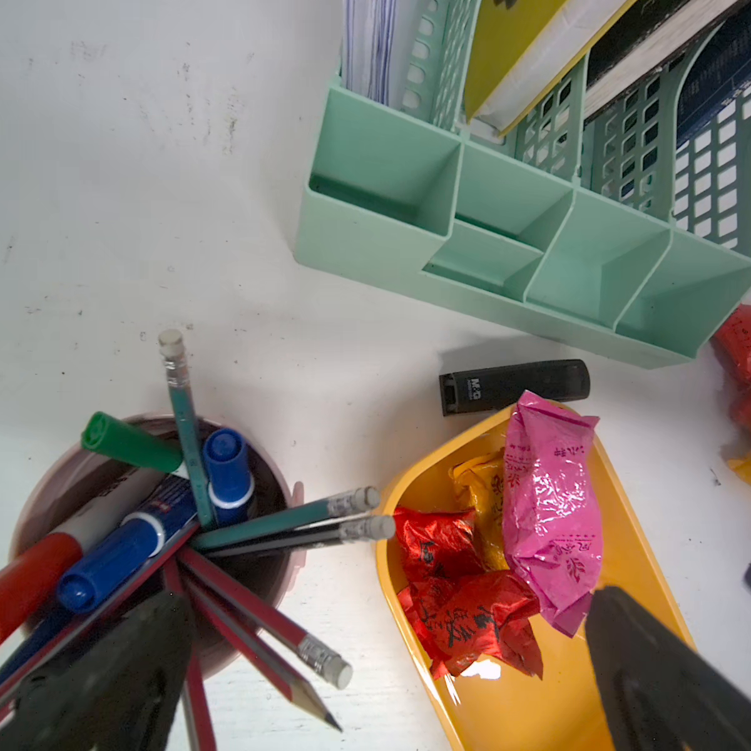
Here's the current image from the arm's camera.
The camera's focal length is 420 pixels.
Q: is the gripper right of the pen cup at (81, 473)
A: Yes
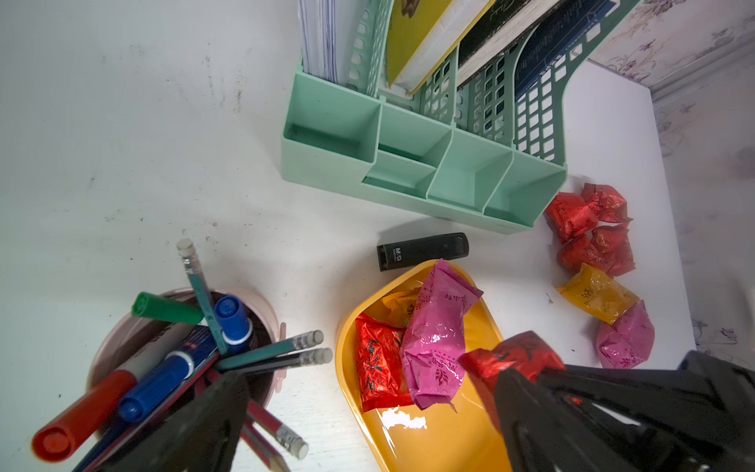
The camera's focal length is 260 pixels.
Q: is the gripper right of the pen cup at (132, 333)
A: Yes
